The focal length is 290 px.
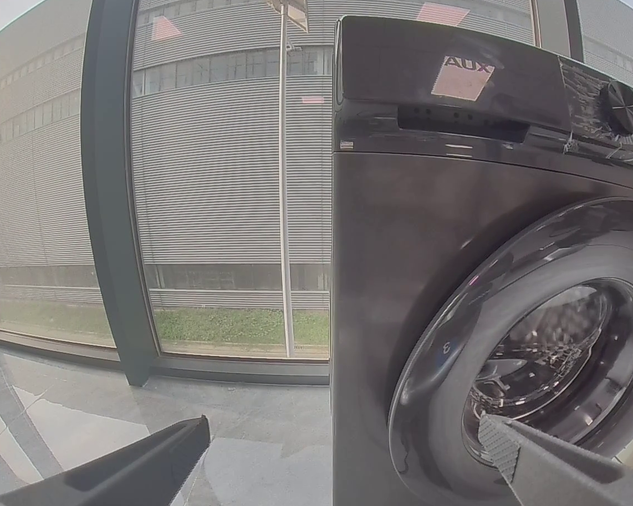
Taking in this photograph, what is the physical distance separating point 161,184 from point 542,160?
102.6 centimetres

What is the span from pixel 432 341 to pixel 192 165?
0.914m

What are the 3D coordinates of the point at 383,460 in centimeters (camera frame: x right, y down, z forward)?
(8.1, 26.1, 30.3)

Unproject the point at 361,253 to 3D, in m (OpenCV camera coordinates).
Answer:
(0.039, 0.000, 0.245)

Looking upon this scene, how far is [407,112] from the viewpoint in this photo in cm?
21.0

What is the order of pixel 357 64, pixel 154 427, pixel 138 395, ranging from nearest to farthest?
pixel 357 64 → pixel 154 427 → pixel 138 395

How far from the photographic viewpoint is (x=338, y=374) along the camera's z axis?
0.278 metres

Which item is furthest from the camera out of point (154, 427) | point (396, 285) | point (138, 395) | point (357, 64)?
point (138, 395)

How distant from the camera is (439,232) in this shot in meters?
0.236

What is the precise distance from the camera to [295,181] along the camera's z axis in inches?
34.93

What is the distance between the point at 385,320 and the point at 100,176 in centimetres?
95.0

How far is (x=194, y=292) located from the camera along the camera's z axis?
0.997 m

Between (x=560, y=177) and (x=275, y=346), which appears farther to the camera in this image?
(x=275, y=346)

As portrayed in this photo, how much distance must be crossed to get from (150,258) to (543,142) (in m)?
1.122

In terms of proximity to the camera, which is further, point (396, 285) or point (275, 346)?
point (275, 346)

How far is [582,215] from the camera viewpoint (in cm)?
21.3

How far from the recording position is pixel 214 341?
1040mm

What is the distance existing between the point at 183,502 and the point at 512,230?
84.4cm

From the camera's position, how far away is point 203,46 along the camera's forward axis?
31.52 inches

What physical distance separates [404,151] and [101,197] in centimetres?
93.9

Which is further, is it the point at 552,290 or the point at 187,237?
the point at 187,237

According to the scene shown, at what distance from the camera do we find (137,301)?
962 millimetres

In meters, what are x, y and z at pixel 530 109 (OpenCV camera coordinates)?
(0.180, -0.127, 0.196)
